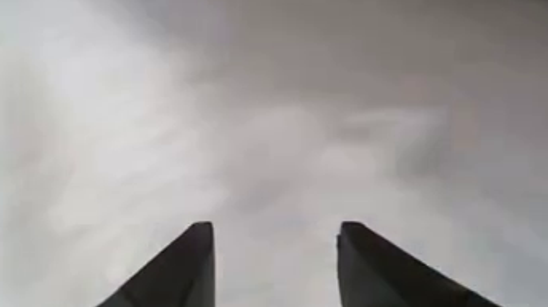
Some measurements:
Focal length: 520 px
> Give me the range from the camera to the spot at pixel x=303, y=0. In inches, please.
13.9 inches
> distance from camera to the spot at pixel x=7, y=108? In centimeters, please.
36.4 centimeters
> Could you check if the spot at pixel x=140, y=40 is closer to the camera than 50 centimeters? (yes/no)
yes
